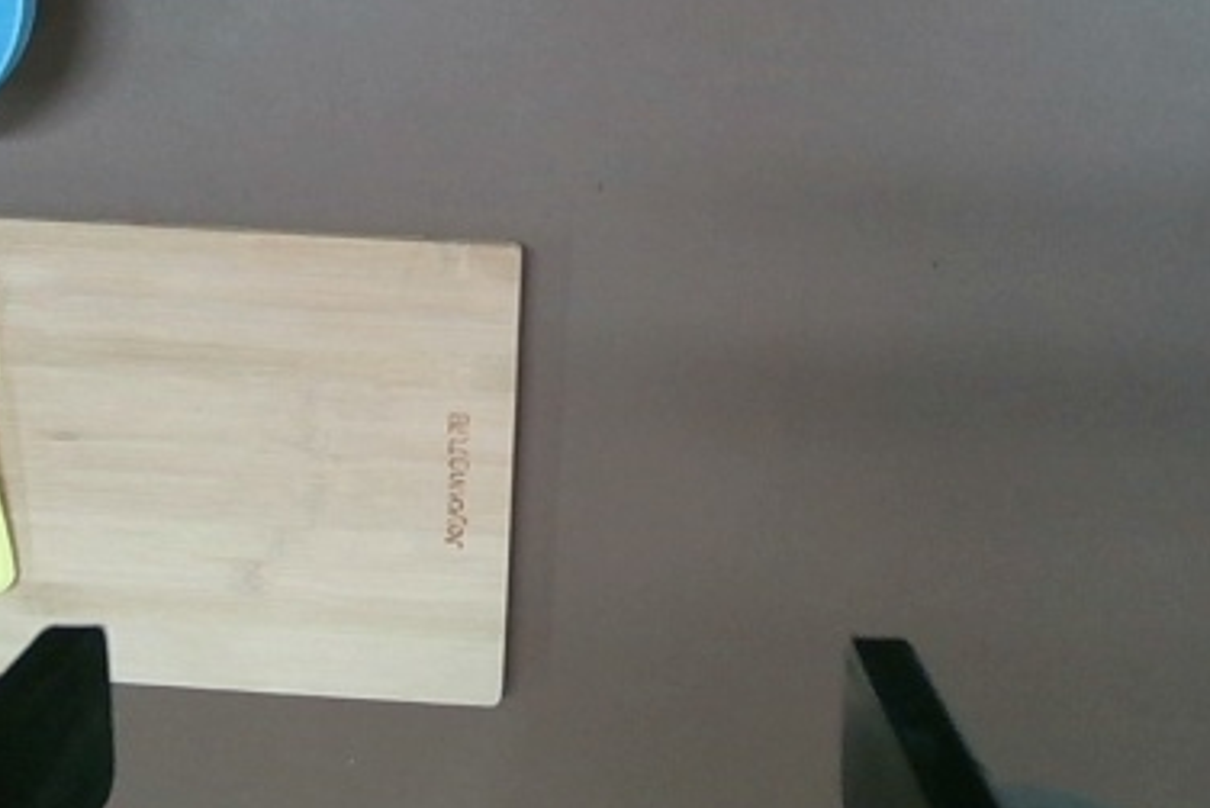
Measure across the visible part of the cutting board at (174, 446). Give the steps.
True size ≈ 23.7 cm
Endpoints: (162, 685), (186, 229)
Size in pixels = sqrt((186 - 162)^2 + (685 - 229)^2) = 457 px
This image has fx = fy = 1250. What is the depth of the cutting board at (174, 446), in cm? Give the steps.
Depth = focal length * true size / size in pixels = 1250 * 23.7 / 457 = 64.8 cm
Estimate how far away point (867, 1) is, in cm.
58.8
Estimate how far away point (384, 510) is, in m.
0.62
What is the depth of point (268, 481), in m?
0.62
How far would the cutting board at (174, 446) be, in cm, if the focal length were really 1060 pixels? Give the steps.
Depth = focal length * true size / size in pixels = 1060 * 23.7 / 457 = 55.0 cm
